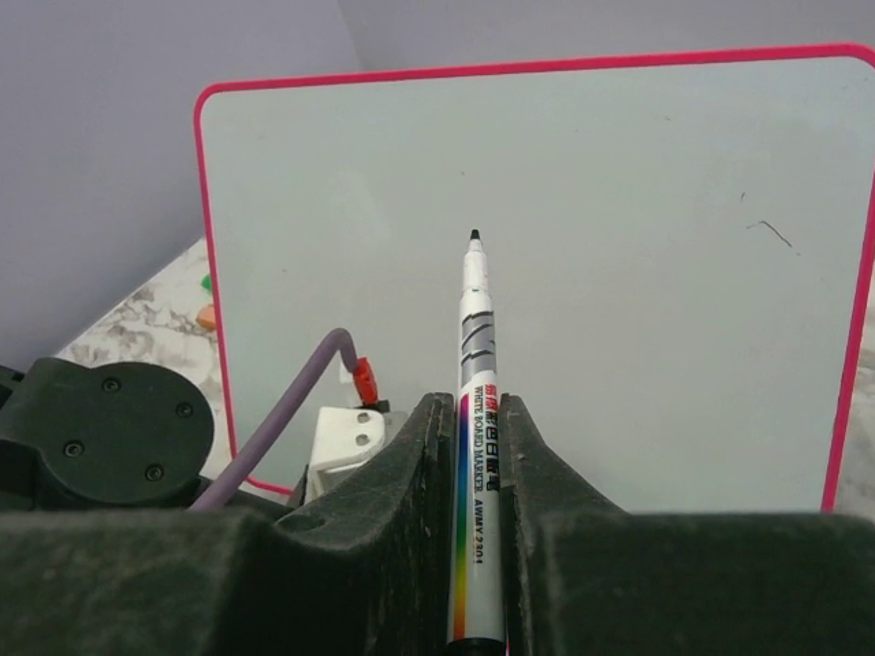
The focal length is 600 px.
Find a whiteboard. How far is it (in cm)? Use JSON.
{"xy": [663, 181], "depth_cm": 30.7}
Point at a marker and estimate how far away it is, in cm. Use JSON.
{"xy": [477, 586], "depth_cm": 10.4}
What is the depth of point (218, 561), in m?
0.032
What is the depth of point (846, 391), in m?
0.298
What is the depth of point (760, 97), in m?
0.281
